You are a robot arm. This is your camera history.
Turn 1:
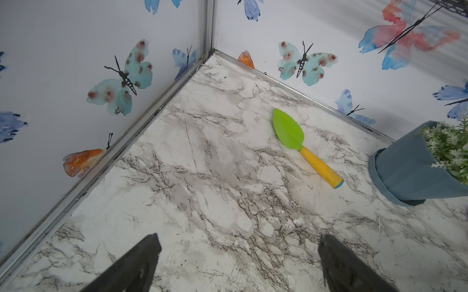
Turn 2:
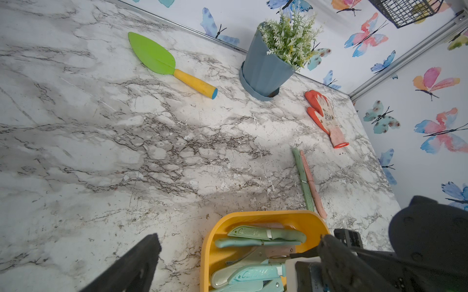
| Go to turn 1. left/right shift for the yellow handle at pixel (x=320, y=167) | right 0.179 m |
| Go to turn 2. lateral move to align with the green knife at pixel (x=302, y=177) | right 0.169 m |
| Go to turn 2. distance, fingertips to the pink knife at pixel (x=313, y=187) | 0.383 m |
